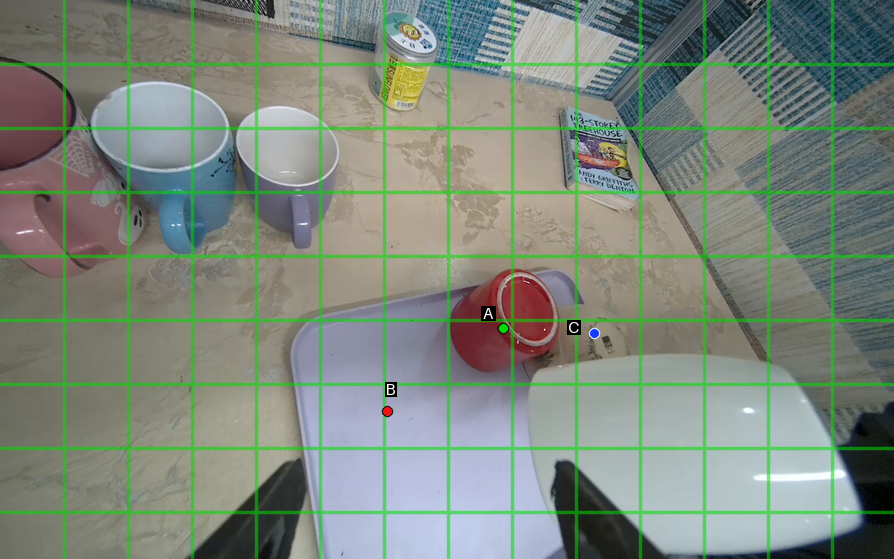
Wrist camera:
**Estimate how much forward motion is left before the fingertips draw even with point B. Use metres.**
roughly 0.153 metres

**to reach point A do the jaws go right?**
yes

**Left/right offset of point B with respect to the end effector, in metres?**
0.038 metres to the left

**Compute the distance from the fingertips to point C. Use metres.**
roughly 0.281 metres

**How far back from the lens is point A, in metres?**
roughly 0.287 metres

